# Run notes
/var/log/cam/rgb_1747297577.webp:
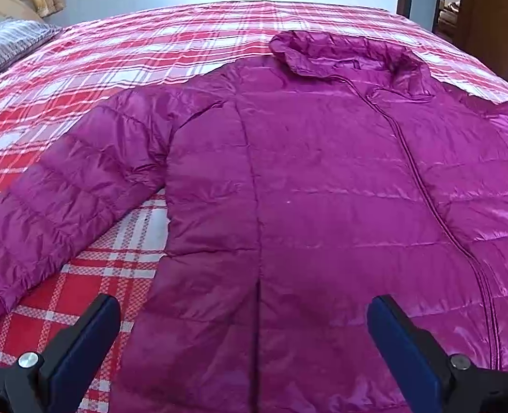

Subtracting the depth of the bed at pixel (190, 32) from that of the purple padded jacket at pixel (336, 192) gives -44.5 cm.
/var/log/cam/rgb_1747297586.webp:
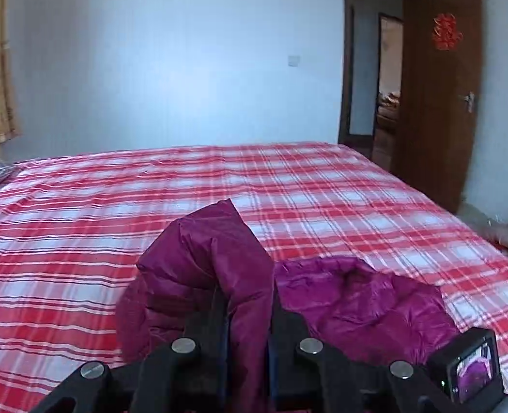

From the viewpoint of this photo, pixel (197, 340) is 8.2 cm away.
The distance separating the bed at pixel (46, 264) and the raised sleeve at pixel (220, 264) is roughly 58.9 cm.
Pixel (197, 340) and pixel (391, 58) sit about 479.5 cm from each other.
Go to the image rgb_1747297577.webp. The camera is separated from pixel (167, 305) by 16.0 cm.
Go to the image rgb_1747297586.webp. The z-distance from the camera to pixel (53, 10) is 145.7 cm.
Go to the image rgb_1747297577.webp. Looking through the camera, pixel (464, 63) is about 59.7 cm away.
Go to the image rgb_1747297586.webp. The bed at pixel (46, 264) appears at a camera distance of 50.7 cm.
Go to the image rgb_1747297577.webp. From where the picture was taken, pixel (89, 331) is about 7.9 cm away.
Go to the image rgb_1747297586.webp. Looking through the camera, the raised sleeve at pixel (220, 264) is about 10.8 cm away.
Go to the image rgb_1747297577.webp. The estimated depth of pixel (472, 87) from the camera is 46.0 cm.
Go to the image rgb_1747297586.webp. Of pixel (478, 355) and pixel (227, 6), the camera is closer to pixel (478, 355).
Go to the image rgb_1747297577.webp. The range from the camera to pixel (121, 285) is 18.7 cm.
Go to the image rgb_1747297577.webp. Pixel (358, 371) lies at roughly 13.1 cm from the camera.
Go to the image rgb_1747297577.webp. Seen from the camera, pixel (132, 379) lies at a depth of 12.9 cm.
